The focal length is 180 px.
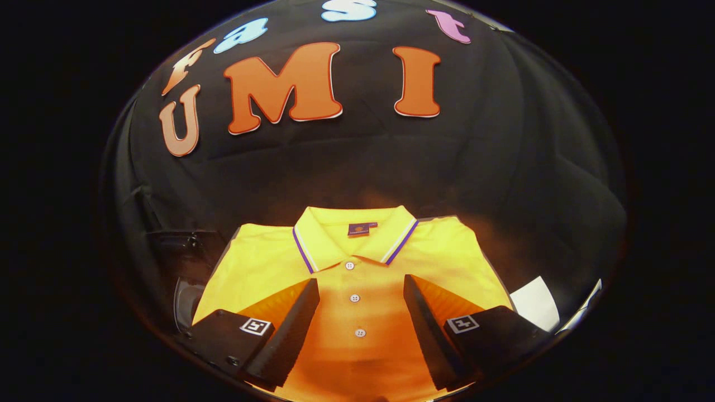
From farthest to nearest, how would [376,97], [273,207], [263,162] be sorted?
[273,207] > [263,162] > [376,97]

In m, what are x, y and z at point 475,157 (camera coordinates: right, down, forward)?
(0.446, -0.231, 0.607)

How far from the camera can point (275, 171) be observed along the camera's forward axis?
21.92 inches

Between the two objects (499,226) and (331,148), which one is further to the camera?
(499,226)

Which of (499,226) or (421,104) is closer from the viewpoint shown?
(421,104)

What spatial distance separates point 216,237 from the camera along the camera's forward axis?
2.230 feet

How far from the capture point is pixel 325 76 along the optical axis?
394mm

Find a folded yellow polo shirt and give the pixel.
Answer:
(358, 262)

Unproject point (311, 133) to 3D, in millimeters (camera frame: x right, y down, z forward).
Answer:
(-160, -264, 502)

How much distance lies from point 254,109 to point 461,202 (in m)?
0.894

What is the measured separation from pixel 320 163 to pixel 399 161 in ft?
0.863

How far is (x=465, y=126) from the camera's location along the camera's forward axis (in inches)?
20.96

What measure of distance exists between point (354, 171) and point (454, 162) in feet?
1.253

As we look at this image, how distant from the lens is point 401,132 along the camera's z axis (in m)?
0.538

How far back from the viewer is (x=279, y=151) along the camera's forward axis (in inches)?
20.34

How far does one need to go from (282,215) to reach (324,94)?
0.516 meters

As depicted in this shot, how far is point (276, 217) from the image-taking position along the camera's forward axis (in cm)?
66.6

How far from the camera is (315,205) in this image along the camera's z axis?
0.658 metres
